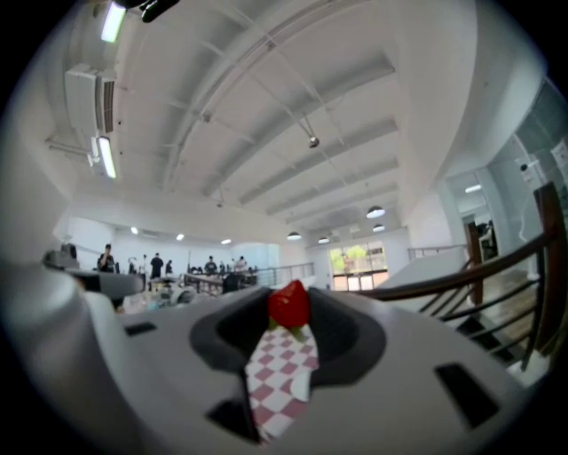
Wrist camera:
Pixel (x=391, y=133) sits 2.49 m from the camera.
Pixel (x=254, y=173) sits 4.09 m from the camera.
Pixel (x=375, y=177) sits 4.18 m from the camera.
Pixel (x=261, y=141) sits 2.71 m from the camera.
